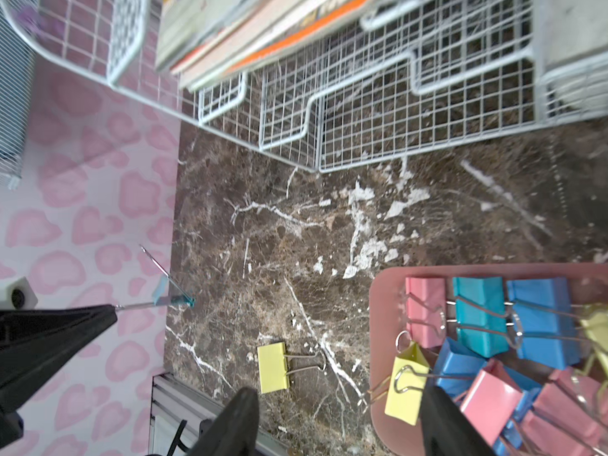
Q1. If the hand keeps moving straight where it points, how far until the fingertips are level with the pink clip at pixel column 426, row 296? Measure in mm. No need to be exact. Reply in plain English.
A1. Around 119 mm forward.

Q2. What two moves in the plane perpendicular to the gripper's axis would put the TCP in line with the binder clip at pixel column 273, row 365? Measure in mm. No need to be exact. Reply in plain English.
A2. Move 77 mm to the left and 188 mm down.

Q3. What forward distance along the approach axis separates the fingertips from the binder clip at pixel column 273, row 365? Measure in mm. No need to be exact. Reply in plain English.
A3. Around 181 mm to go.

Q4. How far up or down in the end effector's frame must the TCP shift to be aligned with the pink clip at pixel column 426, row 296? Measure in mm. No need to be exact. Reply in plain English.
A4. For the arm to point straight at the pink clip at pixel column 426, row 296, its up/down shift in the gripper's own frame is 46 mm down.

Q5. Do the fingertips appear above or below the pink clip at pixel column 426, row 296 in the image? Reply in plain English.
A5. The fingertips appear below the pink clip at pixel column 426, row 296 in the image.

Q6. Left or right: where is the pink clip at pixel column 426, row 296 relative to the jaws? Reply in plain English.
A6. Right!

